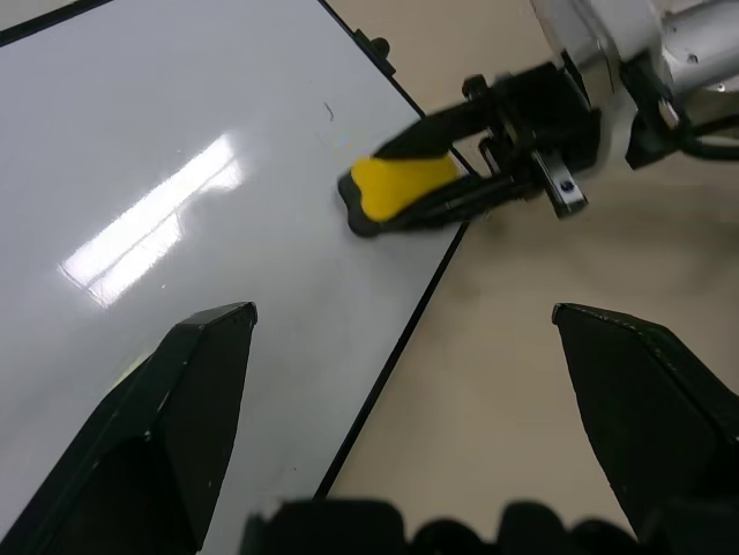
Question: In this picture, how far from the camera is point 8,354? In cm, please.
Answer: 13.5

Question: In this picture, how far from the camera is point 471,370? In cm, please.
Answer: 21.6

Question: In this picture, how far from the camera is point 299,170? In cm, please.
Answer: 21.5

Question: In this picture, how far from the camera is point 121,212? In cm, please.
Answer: 16.5

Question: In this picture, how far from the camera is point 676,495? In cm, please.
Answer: 6.6

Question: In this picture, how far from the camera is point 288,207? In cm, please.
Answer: 20.6

